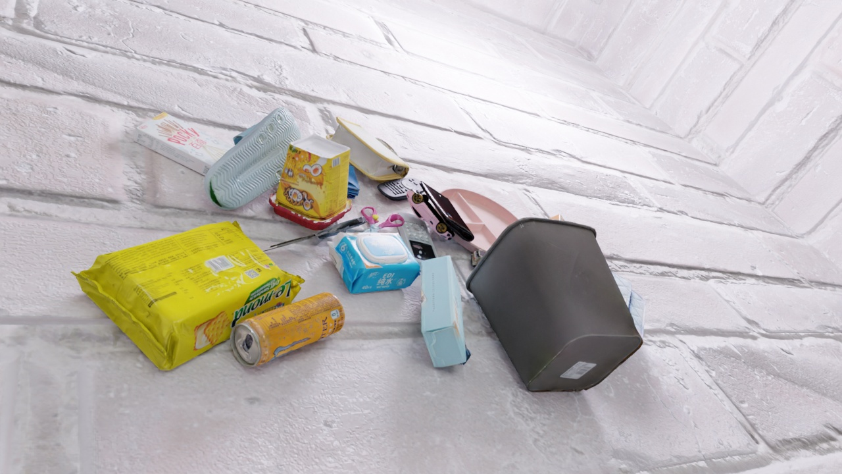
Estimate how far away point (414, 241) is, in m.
1.090
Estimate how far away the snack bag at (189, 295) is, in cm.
76.1
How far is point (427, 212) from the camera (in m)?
1.115
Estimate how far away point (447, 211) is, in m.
1.137
